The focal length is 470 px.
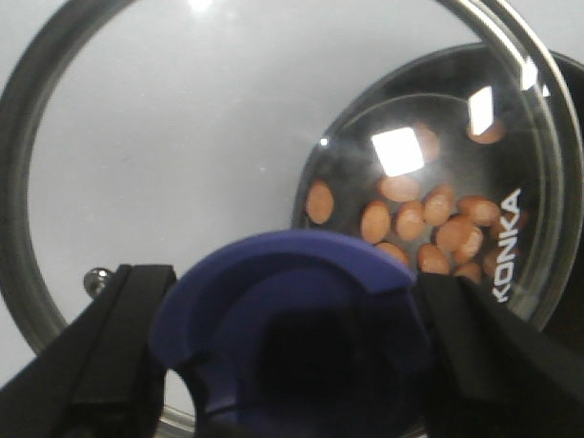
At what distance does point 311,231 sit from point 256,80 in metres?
0.22

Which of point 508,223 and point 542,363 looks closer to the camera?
point 542,363

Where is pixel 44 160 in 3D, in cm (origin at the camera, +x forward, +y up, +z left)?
(28.6, 3.6, 15.1)

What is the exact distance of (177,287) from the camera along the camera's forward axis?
3.49 inches

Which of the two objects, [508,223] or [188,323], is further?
[508,223]

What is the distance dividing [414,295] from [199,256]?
21.5 centimetres

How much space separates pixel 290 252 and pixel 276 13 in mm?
234

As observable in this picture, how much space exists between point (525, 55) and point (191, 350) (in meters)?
0.18

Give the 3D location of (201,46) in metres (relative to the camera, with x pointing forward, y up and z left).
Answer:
(0.281, 0.105, 0.055)

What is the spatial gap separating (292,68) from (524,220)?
15.9 cm

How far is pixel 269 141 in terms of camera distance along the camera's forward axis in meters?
0.29

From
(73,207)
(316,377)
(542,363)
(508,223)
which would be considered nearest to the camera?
(542,363)

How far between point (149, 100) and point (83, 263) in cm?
10.9

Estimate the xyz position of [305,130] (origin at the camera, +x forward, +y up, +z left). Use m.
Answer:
(0.292, 0.056, -0.008)

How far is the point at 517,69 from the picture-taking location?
0.651 ft

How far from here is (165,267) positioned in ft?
0.36

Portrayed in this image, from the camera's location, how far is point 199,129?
288mm

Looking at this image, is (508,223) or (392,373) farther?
(508,223)

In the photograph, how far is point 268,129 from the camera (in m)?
0.29

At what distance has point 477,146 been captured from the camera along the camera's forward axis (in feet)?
0.88

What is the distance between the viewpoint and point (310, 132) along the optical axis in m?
0.29

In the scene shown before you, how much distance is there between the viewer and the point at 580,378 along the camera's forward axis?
74mm

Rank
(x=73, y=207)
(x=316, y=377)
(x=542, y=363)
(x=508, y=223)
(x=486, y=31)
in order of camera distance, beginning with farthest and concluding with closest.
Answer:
(x=73, y=207)
(x=508, y=223)
(x=486, y=31)
(x=316, y=377)
(x=542, y=363)
